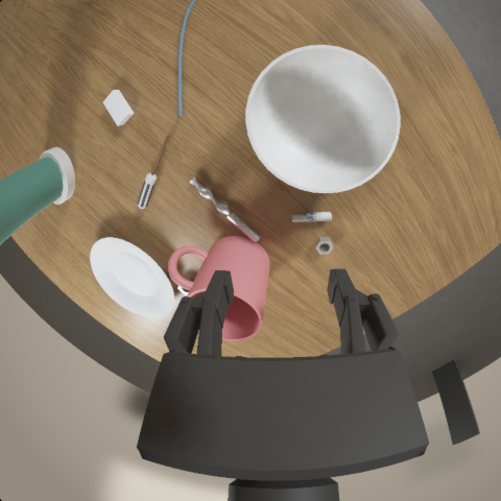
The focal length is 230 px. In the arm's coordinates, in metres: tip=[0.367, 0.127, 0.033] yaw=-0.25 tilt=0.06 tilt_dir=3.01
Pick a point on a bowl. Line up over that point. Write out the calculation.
Bowl: pixel (323, 119)
Where the gripper would land: (285, 208)
Gap right in the image ≈ 0.037 m
Gap up in the image ≈ 0.101 m
Image right, in the arm's axes = (cos(yaw), sin(yaw)) = (cos(-0.25), sin(-0.25)) = (0.969, -0.247)
Image up, in the arm's axes = (-sin(yaw), cos(yaw)) = (0.247, 0.969)
Move = gap right × image right + gap up × image up = 0.037 × (0.969, -0.247) + 0.101 × (0.247, 0.969) = (0.061, 0.089) m
New position = tip + move = (0.367, 0.127) + (0.061, 0.089) = (0.428, 0.216) m
Length of the move = √(0.061² + 0.089²) = 0.108 m
Lined up to begin with (within 0.02 m)? 0.108 ≥ 0.02, so no
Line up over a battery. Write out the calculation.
Battery: pixel (311, 216)
Where the gripper would land: (285, 208)
Gap right in the image ≈ 0.029 m
Gap up in the image ≈ -0.005 m
Image right, in the arm's axes = (cos(yaw), sin(yaw)) = (cos(-0.25), sin(-0.25)) = (0.969, -0.247)
Image up, in the arm's axes = (-sin(yaw), cos(yaw)) = (0.247, 0.969)
Move = gap right × image right + gap up × image up = 0.029 × (0.969, -0.247) + (-0.005) × (0.247, 0.969) = (0.027, -0.012) m
New position = tip + move = (0.367, 0.127) + (0.027, -0.012) = (0.394, 0.115) m
Length of the move = √(0.027² + (-0.012)²) = 0.030 m
Lined up to begin with (within 0.02 m)? 0.030 ≥ 0.02, so no
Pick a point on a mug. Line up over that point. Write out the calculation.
Mug: pixel (244, 277)
Where the gripper would land: (285, 208)
Gap right in the image ≈ -0.039 m
Gap up in the image ≈ -0.044 m
Image right, in the arm's axes = (cos(yaw), sin(yaw)) = (cos(-0.25), sin(-0.25)) = (0.969, -0.247)
Image up, in the arm's axes = (-sin(yaw), cos(yaw)) = (0.247, 0.969)
Move = gap right × image right + gap up × image up = -0.039 × (0.969, -0.247) + (-0.044) × (0.247, 0.969) = (-0.049, -0.033) m
New position = tip + move = (0.367, 0.127) + (-0.049, -0.033) = (0.318, 0.094) m
Length of the move = √((-0.049)² + (-0.033)²) = 0.059 m
Lined up to begin with (within 0.02 m)? 0.059 ≥ 0.02, so no
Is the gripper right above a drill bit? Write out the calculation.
Drill bit: pixel (227, 211)
Where the gripper would land: (285, 208)
Gap right in the image ≈ -0.067 m
Gap up in the image ≈ 0.000 m
Image right, in the arm's axes = (cos(yaw), sin(yaw)) = (cos(-0.25), sin(-0.25)) = (0.969, -0.247)
Image up, in the arm's axes = (-sin(yaw), cos(yaw)) = (0.247, 0.969)
Move = gap right × image right + gap up × image up = -0.067 × (0.969, -0.247) + 0.000 × (0.247, 0.969) = (-0.065, 0.017) m
New position = tip + move = (0.367, 0.127) + (-0.065, 0.017) = (0.302, 0.144) m
Length of the move = √((-0.065)² + 0.017²) = 0.067 m
Lined up (within 0.02 m)? 0.067 ≥ 0.02, so no
